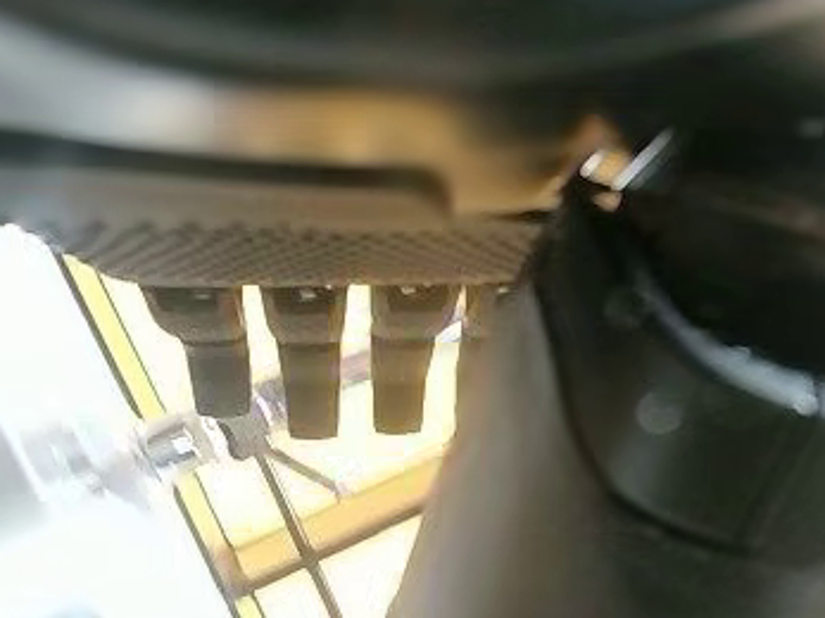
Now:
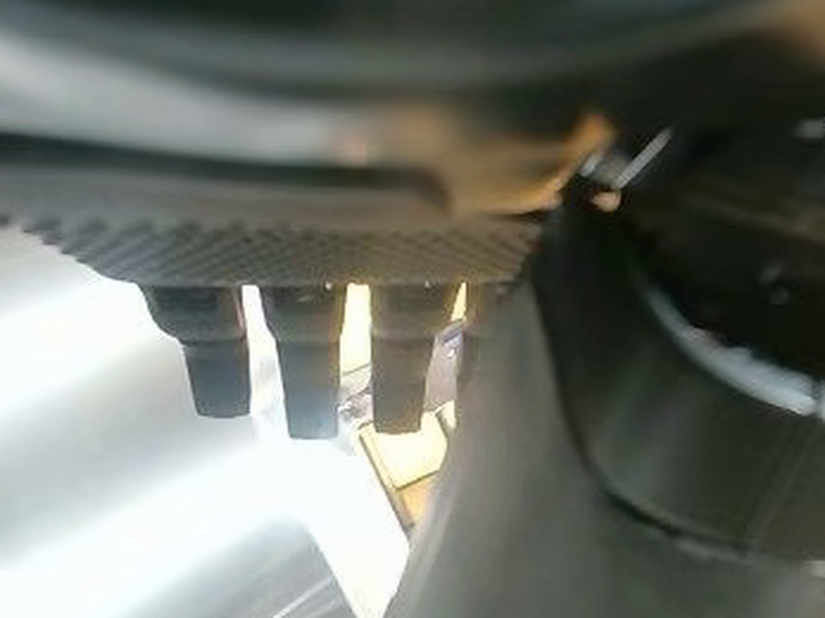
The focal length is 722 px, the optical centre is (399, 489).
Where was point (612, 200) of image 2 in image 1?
on the gripper
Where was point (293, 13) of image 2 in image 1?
on the gripper
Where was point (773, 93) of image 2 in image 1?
on the gripper
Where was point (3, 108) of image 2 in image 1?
on the gripper
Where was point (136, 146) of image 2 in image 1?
on the gripper
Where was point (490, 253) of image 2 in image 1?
on the gripper
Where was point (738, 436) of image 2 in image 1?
on the gripper
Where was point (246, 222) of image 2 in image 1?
on the gripper
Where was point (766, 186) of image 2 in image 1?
on the gripper
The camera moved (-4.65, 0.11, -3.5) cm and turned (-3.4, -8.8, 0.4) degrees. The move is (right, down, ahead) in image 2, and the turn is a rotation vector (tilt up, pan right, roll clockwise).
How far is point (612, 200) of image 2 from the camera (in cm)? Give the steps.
In image 1: it moves with the camera, so can't triangulate
Depth ≈ 5.6 cm
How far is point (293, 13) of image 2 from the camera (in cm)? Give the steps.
In image 1: it moves with the camera, so can't triangulate
Depth ≈ 4.7 cm
